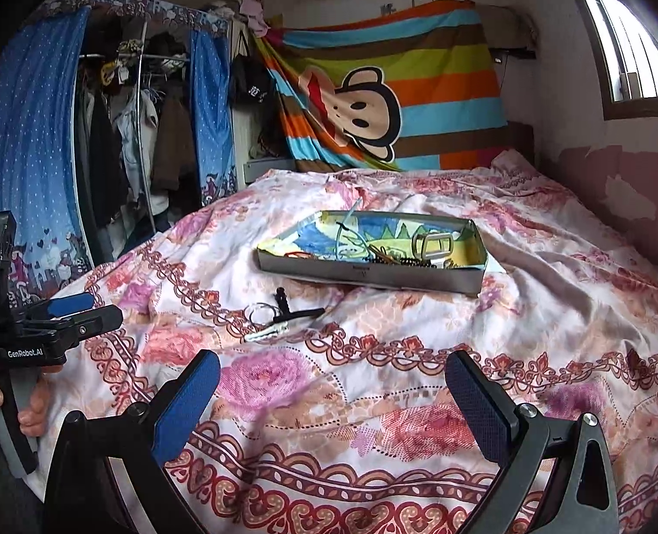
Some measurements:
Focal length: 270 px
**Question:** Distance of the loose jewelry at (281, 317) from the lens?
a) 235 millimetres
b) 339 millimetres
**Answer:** b)

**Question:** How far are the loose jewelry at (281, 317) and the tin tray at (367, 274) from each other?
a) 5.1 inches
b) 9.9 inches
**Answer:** a)

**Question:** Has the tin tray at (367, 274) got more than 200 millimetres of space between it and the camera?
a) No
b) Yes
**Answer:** b)

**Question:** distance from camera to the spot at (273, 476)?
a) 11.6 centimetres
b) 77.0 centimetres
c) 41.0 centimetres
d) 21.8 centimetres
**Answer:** a)

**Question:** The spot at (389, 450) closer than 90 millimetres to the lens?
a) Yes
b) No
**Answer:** b)

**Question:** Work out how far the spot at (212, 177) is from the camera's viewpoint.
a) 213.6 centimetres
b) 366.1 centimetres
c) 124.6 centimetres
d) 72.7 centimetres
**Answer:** c)

